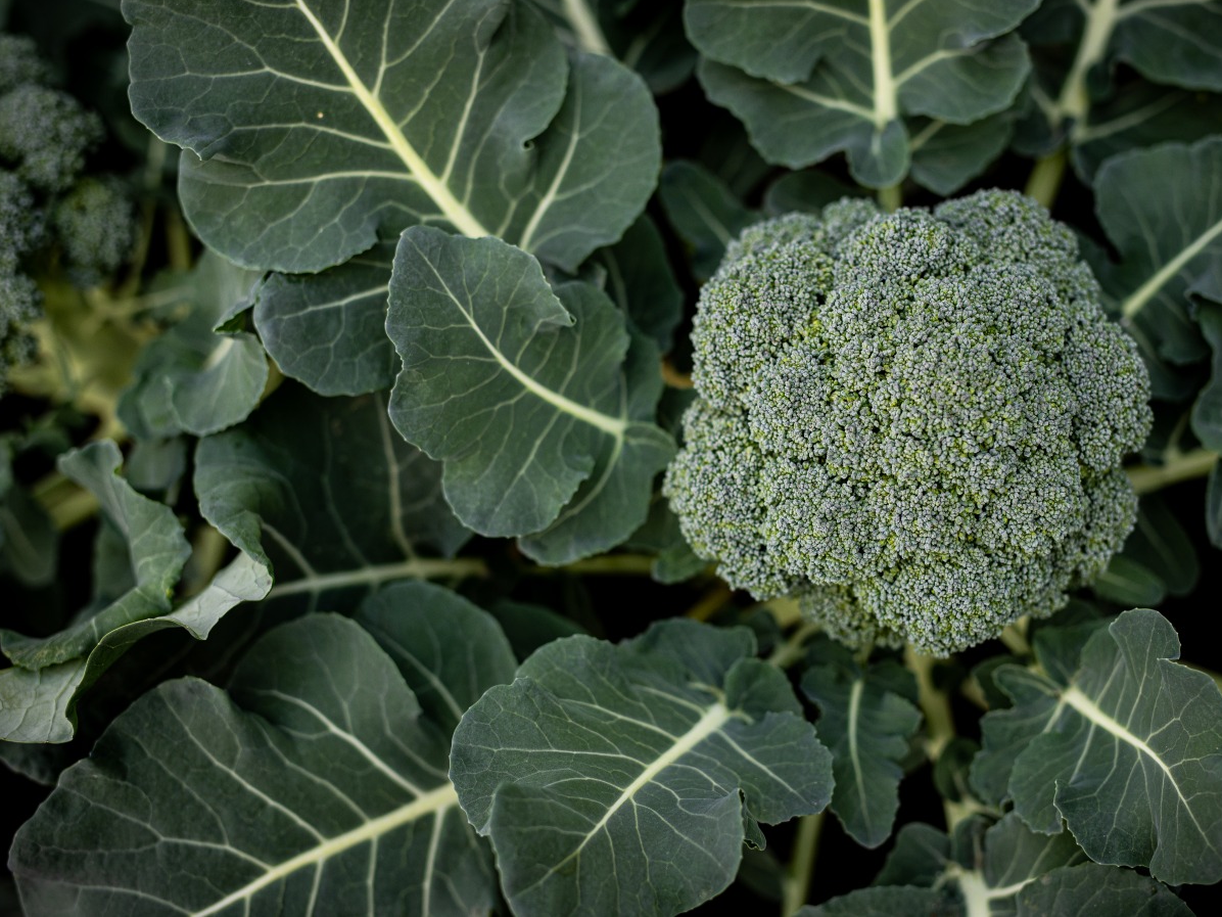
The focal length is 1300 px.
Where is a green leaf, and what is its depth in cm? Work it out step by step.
Pixel: (262, 796)
Endpoints: (16, 835), (445, 770)
Size in pixels = √((445 - 16)² + (835 - 770)²) = 434 px
Real size ≈ 15.8 cm
Depth = focal length × real size / size in pixels = 1300 × 15.8 / 434 = 47.3 cm
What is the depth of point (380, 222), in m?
0.49
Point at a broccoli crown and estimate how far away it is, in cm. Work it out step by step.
Pixel: (911, 418)
Endpoints: (686, 415), (1149, 421)
Size in pixels = √((1149 - 686)² + (421 - 415)²) = 463 px
Real size ≈ 16.6 cm
Depth = focal length × real size / size in pixels = 1300 × 16.6 / 463 = 46.6 cm
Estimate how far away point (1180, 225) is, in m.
0.53
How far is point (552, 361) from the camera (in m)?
0.49
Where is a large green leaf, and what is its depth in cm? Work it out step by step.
Pixel: (635, 769)
Endpoints: (468, 811), (805, 723)
Size in pixels = √((805 - 468)² + (811 - 723)²) = 348 px
Real size ≈ 11.8 cm
Depth = focal length × real size / size in pixels = 1300 × 11.8 / 348 = 44.1 cm
